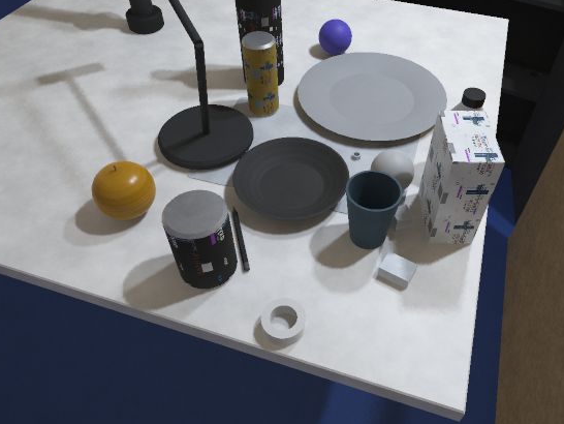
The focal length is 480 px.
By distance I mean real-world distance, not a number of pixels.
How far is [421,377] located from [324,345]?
0.372 ft

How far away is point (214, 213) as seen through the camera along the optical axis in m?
0.55

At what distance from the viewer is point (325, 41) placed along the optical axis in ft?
3.03

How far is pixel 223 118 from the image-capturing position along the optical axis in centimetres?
80.8

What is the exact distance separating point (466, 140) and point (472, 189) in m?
0.06

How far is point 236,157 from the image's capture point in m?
0.76

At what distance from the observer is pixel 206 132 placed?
77.6 centimetres

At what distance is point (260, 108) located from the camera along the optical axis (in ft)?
2.69

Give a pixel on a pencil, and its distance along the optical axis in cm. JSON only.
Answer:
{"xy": [241, 240], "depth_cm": 65.5}

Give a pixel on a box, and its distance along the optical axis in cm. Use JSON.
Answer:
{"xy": [459, 176], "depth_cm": 54.6}

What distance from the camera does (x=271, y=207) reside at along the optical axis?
0.69 metres

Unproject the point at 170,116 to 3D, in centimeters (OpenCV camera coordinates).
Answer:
(-19.2, -16.6, 84.7)

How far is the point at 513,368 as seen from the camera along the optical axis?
3.741 ft

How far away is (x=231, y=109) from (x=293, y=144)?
0.14 m

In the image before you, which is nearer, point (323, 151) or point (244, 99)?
point (323, 151)

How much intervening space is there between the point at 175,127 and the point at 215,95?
12.6 centimetres

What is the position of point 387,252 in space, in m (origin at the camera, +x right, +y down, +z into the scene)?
(0.142, 0.054, 0.639)

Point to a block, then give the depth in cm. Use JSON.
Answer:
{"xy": [397, 270], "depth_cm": 60.0}
